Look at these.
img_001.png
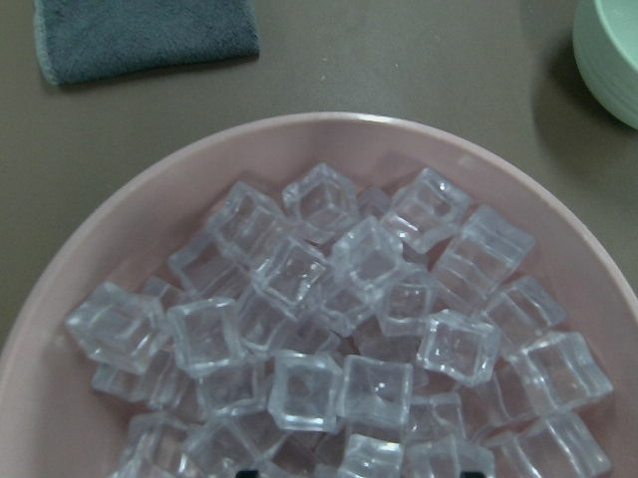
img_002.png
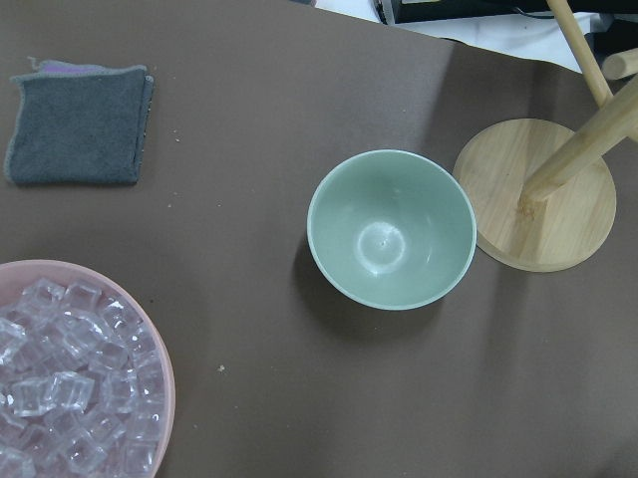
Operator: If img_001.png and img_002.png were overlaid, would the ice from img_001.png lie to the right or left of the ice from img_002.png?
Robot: Right.
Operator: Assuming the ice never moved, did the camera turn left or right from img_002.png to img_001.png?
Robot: Left.
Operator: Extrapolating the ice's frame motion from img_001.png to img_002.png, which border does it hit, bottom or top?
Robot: Bottom.
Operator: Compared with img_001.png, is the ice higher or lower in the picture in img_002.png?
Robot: Lower.
